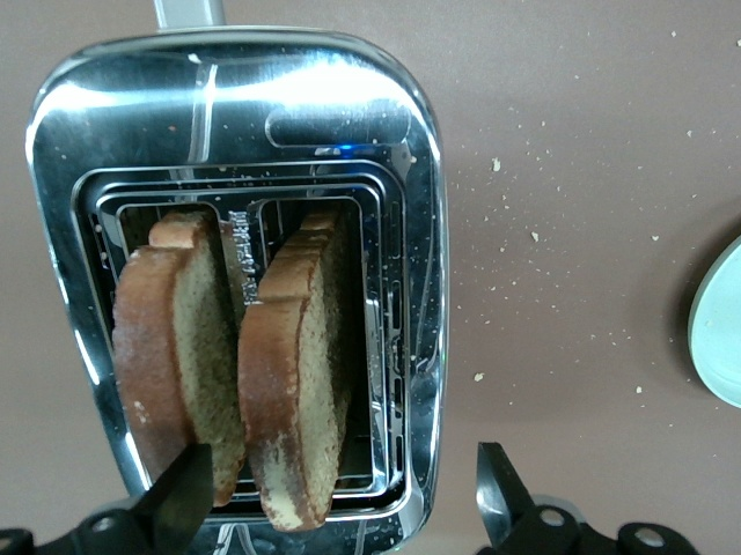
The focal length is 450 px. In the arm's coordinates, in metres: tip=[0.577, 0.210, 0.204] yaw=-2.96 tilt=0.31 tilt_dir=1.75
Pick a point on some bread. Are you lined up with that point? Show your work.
Bread: pixel (296, 369)
Where the gripper would land: (350, 387)
Offset right in the image ~ -0.014 m
Offset up in the image ~ 0.042 m
Image right, in the arm's axes = (cos(yaw), sin(yaw)) = (cos(-2.96), sin(-2.96)) = (-0.984, -0.181)
Image up, in the arm's axes = (-sin(yaw), cos(yaw)) = (0.181, -0.984)
Move = offset right * image right + offset up * image up = -0.014 * (-0.984, -0.181) + 0.042 * (0.181, -0.984) = (0.021, -0.039) m
Goal = tip + move = (0.577, 0.210) + (0.021, -0.039) = (0.598, 0.171) m
Distance to move = sqrt(0.021**2 + (-0.039)**2) = 0.044 m
Lined up (within 0.02 m)? 0.044 >= 0.02, so no
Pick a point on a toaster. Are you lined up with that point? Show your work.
Toaster: pixel (248, 124)
Where the gripper would land: (350, 387)
Offset right in the image ~ -0.029 m
Offset up in the image ~ 0.112 m
Image right, in the arm's axes = (cos(yaw), sin(yaw)) = (cos(-2.96), sin(-2.96)) = (-0.984, -0.181)
Image up, in the arm's axes = (-sin(yaw), cos(yaw)) = (0.181, -0.984)
Move = offset right * image right + offset up * image up = -0.029 * (-0.984, -0.181) + 0.112 * (0.181, -0.984) = (0.049, -0.105) m
Goal = tip + move = (0.577, 0.210) + (0.049, -0.105) = (0.626, 0.105) m
Distance to move = sqrt(0.049**2 + (-0.105)**2) = 0.116 m
Lined up (within 0.02 m)? 0.116 >= 0.02, so no
